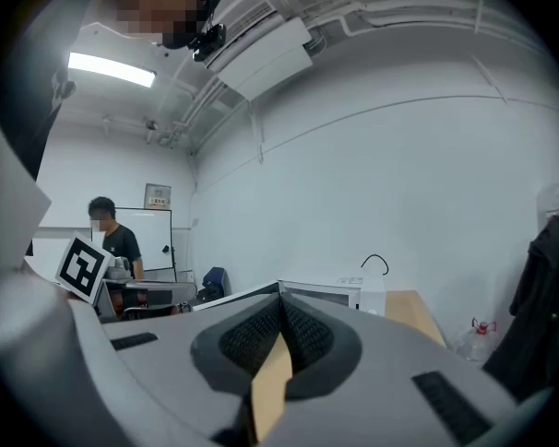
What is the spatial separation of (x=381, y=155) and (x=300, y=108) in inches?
35.16

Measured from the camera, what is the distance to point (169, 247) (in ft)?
5.431

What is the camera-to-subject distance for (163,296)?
0.458 feet

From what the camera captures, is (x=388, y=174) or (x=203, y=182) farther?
(x=203, y=182)

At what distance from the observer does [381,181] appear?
755 millimetres

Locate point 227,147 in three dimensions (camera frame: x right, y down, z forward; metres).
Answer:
(-0.729, -1.065, 1.738)

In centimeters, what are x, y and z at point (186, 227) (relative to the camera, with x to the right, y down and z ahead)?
(-157.7, 6.3, 213.2)

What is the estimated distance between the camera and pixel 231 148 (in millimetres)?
1683

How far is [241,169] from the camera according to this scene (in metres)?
1.543

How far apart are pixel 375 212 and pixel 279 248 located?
2.663 ft

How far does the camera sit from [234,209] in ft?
5.188

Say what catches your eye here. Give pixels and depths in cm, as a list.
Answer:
- microwave [343, 291]: 41.7 cm

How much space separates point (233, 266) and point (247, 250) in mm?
337

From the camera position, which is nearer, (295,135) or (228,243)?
(295,135)

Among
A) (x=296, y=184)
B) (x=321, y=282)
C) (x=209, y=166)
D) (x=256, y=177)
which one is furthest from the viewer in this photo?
(x=209, y=166)

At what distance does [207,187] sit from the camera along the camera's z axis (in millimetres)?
1994

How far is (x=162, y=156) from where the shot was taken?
1828mm

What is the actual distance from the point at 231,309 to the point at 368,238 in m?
0.943
